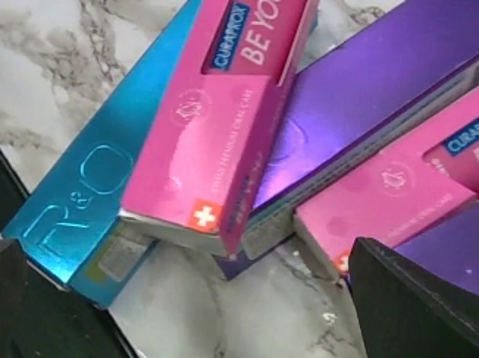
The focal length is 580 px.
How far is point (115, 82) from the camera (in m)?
0.317
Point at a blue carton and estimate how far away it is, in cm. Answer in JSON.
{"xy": [66, 226], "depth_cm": 23.5}
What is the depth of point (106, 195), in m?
0.237
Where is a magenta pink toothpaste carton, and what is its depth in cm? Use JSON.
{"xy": [194, 182], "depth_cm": 19.5}
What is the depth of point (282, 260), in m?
0.262
